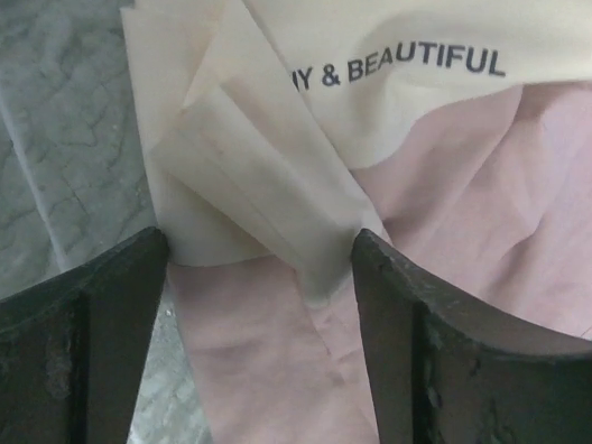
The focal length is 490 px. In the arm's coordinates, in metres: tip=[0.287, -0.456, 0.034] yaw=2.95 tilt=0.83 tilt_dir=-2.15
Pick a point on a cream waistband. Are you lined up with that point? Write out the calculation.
Cream waistband: pixel (473, 7)
Spot straight below the gripper: (254, 234)
Error right in the image ≈ 0.054 m
Error up in the image ≈ 0.067 m
Image right, in the arm's axes = (cos(yaw), sin(yaw)) = (cos(2.95), sin(2.95)) = (-0.982, 0.190)
Image up, in the arm's axes = (-sin(yaw), cos(yaw)) = (-0.190, -0.982)
Move = error right · image right + error up · image up = 0.054 · (-0.982, 0.190) + 0.067 · (-0.190, -0.982) = (-0.066, -0.056) m
New position = tip + move = (0.287, -0.456) + (-0.066, -0.056) = (0.221, -0.512) m
Distance to move = √((-0.066)² + (-0.056)²) = 0.087 m
Lined up (within 0.02 m)? 0.087 ≥ 0.02, so no
